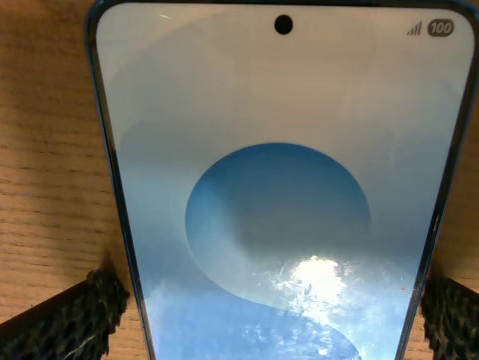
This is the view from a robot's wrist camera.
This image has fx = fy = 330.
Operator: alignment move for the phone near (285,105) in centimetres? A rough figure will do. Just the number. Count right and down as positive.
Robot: [0, -6]
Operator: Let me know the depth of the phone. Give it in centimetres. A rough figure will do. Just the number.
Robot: 6
